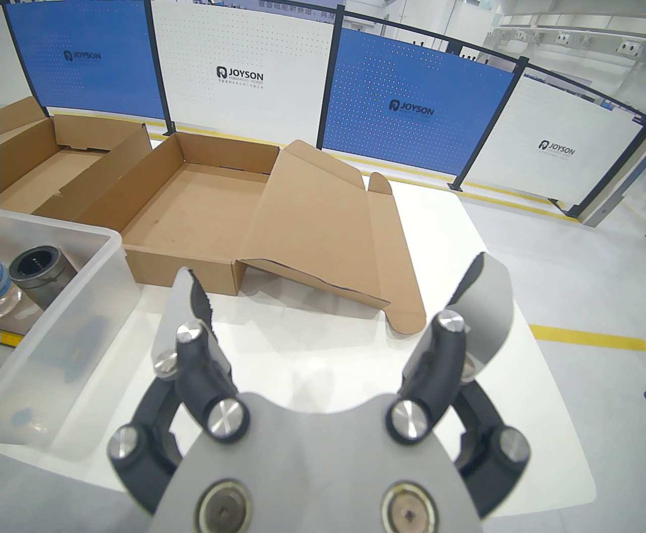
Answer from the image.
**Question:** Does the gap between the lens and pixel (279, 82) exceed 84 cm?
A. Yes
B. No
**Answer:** A.

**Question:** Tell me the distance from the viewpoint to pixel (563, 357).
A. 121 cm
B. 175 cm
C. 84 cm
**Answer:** A.

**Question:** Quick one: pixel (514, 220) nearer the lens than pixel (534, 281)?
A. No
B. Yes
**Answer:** A.

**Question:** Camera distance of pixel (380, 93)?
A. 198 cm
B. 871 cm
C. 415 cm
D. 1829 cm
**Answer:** A.

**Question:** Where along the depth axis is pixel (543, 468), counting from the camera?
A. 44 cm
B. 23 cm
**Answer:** B.

